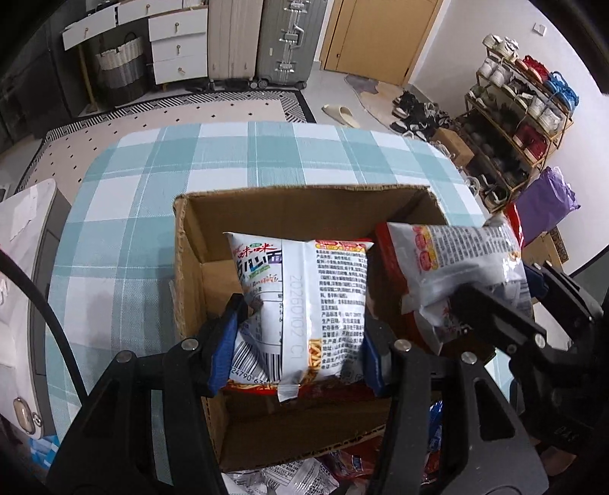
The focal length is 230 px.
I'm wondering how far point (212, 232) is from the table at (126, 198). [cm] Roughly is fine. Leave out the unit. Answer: 17
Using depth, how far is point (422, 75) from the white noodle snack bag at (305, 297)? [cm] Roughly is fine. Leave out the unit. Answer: 261
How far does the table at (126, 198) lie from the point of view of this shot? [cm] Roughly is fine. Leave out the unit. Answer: 24
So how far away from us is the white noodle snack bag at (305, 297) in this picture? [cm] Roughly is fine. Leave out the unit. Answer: 9
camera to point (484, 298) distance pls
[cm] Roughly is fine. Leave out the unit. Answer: 8
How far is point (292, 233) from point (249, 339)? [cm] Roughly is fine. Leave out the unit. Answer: 12
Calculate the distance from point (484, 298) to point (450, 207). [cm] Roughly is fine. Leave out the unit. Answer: 32
